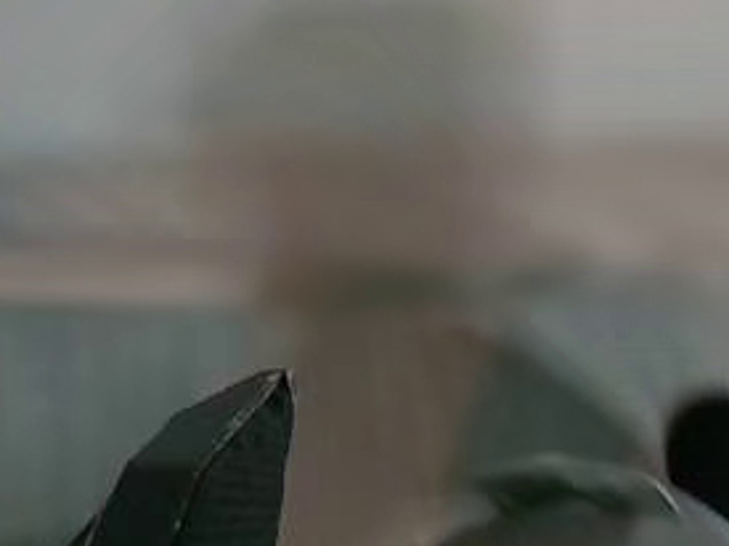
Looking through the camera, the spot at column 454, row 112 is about 18 cm away.
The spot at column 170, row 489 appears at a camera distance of 9 cm.
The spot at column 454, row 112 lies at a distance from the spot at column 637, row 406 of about 46 cm.
